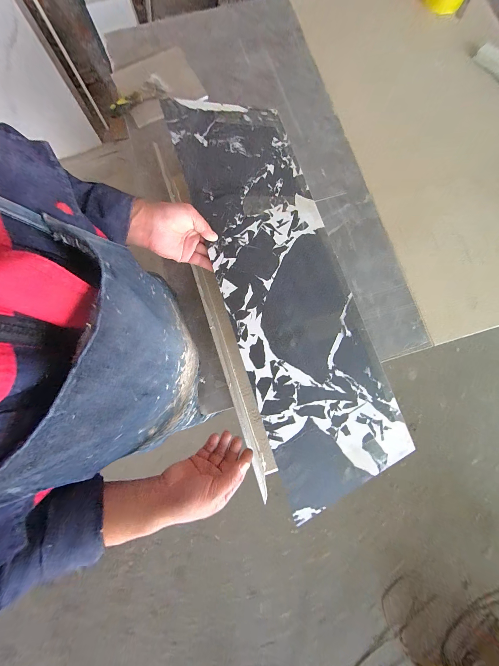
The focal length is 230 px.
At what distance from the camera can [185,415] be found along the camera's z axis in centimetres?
46.1

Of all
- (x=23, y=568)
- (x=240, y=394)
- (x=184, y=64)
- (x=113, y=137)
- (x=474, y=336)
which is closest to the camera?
(x=23, y=568)

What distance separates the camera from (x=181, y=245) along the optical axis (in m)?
0.393

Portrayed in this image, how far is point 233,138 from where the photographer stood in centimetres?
49.3

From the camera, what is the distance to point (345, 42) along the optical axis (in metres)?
0.852

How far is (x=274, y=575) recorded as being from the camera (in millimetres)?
1217

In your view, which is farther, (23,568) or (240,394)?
(240,394)

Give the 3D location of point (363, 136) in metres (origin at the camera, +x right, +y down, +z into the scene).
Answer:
(0.561, -0.967, 1.145)

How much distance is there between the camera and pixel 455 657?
3.684ft

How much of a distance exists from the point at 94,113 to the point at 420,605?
3.456m

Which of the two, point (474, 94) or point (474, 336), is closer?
point (474, 94)

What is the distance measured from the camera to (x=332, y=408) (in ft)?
1.337

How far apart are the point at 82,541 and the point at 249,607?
5.000 ft

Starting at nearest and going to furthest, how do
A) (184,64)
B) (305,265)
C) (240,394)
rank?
(305,265), (240,394), (184,64)

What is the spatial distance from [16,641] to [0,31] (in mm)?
3161

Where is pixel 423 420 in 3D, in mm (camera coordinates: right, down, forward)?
(1003, 505, 1338)

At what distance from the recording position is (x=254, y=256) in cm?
43.7

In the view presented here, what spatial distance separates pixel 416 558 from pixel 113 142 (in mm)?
3015

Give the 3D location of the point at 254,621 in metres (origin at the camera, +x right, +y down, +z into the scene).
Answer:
(0.024, 1.498, 1.208)

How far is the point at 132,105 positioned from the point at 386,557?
214.2 centimetres

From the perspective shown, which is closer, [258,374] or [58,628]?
[258,374]

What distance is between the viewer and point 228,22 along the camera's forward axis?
2.341 ft

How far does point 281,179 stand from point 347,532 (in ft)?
5.247
